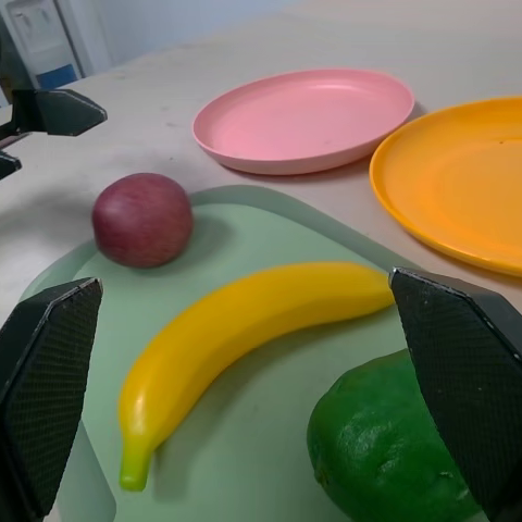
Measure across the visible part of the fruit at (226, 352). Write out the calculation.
Actual size ≈ 12.8 cm
Opposite edges: (122, 430), (346, 263)
Apparent size = sqrt((346 - 122)^2 + (430 - 263)^2) = 279 px
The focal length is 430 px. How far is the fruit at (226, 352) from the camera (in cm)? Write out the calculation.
Depth = focal length * actual size / apparent size = 430 * 12.8 / 279 = 19.7 cm
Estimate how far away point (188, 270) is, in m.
0.27
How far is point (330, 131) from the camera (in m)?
0.36
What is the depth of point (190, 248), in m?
0.28
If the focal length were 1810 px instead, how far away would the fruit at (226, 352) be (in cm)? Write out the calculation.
Depth = focal length * actual size / apparent size = 1810 * 12.8 / 279 = 83.0 cm
